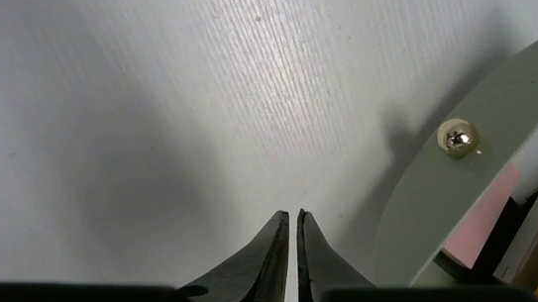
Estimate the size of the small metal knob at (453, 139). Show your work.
True span ≈ 2.1 cm
Opposite edges: (440, 146), (476, 128)
Apparent span = √((476 - 440)² + (146 - 128)²) = 40 px
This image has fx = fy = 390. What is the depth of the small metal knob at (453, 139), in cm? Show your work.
Depth = focal length × true span / apparent span = 390 × 2.1 / 40 = 20.5 cm
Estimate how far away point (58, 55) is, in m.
0.206
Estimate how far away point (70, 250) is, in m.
0.235
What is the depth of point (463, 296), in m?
0.034
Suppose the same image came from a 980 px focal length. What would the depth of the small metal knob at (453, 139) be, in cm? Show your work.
Depth = focal length × true span / apparent span = 980 × 2.1 / 40 = 51.5 cm
